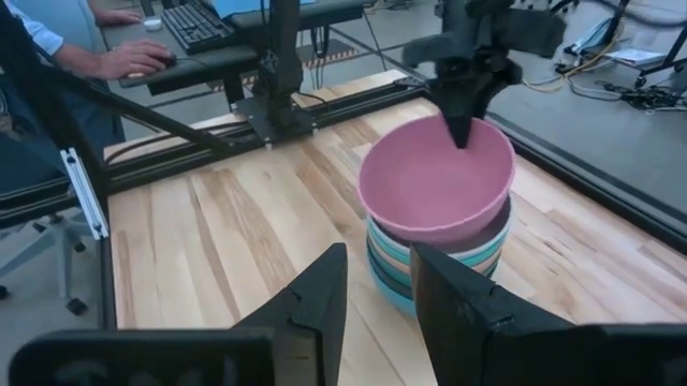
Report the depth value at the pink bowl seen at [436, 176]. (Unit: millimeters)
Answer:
Looks like 418 mm.
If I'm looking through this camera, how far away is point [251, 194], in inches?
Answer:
Roughly 24.6 in from the viewpoint.
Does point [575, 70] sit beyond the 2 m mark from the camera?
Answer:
yes
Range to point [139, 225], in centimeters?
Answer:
Its depth is about 57.2 cm.
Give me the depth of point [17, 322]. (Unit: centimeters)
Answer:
Close to 137.8 cm.
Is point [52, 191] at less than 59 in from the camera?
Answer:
yes
